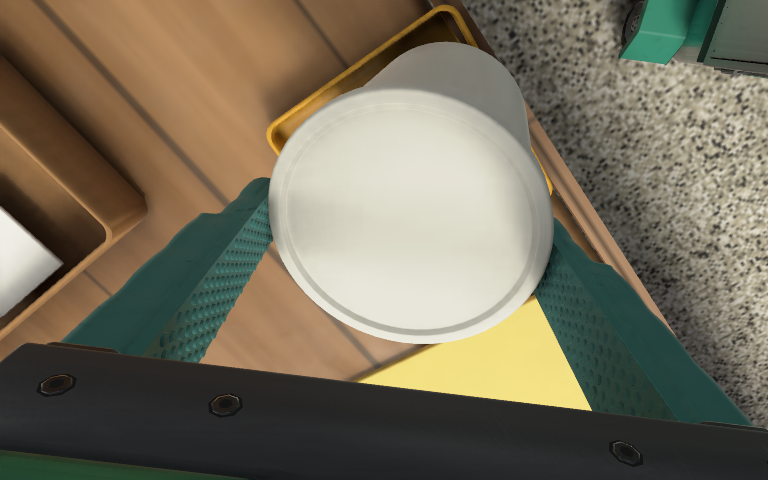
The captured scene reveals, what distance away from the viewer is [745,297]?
123.9 cm

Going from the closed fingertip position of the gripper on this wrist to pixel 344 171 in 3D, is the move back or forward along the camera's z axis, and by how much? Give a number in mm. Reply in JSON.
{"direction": "back", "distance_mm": 36}

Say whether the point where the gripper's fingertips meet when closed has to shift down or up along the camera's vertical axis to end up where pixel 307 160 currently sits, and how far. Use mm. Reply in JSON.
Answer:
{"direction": "up", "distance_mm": 21}

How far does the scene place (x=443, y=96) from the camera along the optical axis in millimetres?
150

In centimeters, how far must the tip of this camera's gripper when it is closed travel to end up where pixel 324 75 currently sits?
13.5

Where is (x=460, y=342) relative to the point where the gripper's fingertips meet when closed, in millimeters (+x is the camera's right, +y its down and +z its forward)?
(49, 83, 153)

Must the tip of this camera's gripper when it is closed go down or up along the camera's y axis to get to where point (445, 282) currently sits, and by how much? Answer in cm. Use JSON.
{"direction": "down", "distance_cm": 2.4}

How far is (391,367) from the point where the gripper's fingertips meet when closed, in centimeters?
19.4

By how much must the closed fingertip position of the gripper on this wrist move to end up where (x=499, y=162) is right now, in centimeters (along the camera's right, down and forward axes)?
(2.9, -1.8, -5.0)

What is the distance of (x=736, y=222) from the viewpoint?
1163 mm

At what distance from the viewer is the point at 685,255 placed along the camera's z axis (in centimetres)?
120.0

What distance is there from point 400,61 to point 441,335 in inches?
5.03

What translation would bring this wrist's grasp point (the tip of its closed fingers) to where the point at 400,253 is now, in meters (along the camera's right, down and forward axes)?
(-0.002, 0.012, -0.024)

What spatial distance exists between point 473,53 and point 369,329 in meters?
0.14

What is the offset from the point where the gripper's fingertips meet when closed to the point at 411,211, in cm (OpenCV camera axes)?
(0.2, -0.3, -3.4)

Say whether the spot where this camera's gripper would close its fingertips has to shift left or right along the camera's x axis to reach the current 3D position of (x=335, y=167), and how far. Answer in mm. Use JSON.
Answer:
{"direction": "left", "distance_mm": 25}

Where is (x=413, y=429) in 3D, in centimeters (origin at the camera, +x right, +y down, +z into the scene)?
(0.4, 2.7, 7.1)

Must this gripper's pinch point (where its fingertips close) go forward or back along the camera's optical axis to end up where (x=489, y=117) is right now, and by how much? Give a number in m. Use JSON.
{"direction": "back", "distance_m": 0.058}

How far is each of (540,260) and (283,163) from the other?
0.10m

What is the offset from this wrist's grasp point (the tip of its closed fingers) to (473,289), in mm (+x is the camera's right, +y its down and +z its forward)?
(26, 26, -23)
